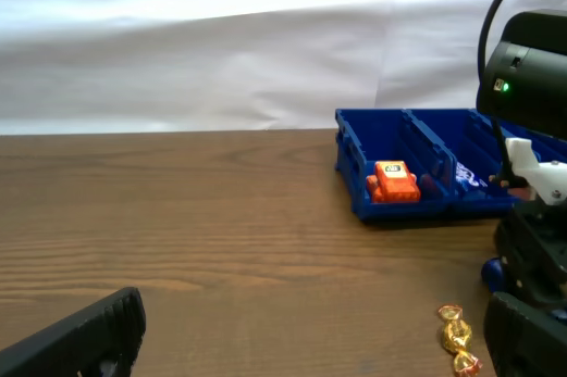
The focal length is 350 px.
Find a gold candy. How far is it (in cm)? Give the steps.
Pixel: (456, 334)
Edge pixels: (443, 345), (470, 337)
Span in the image = √((470 − 443)² + (345 − 337)²) = 28 px
Real span ≈ 2.2 cm
Distance = focal length × real span ÷ span in the image = 350 × 2.2 ÷ 28 = 27.5 cm
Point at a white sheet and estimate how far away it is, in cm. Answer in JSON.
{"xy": [180, 58], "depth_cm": 54.2}
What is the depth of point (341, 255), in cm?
35.5
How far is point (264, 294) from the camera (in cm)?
31.0
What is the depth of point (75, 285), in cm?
31.3
